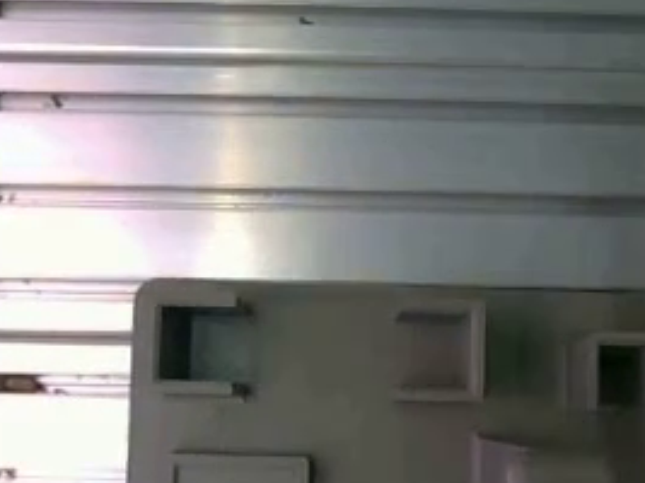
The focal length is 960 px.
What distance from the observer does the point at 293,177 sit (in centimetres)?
41.1

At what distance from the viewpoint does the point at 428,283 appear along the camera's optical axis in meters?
0.40

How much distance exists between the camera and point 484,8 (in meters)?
0.42

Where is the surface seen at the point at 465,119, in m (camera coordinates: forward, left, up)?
(0.413, -0.061, 0.051)

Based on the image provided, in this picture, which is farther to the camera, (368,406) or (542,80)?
(542,80)

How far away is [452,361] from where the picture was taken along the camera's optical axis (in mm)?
389

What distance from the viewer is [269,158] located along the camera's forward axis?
413 mm

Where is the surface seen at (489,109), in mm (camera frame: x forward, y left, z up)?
(413, -72, 55)

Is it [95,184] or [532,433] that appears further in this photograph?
[95,184]

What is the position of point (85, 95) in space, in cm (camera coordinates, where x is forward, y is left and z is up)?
(42.3, 10.0, 6.1)

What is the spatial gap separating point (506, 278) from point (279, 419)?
0.11 m

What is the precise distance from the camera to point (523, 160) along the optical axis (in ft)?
1.34

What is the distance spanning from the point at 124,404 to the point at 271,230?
0.312 feet

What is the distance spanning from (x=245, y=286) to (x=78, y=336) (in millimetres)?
74

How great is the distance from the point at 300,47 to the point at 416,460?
182 millimetres

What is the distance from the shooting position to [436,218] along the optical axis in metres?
0.41

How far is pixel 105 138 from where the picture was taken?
41.8 centimetres

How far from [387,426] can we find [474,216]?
96 millimetres

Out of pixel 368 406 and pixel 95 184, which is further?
pixel 95 184

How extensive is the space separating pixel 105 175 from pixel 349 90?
0.358 ft

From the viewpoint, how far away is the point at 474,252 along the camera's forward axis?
15.84 inches
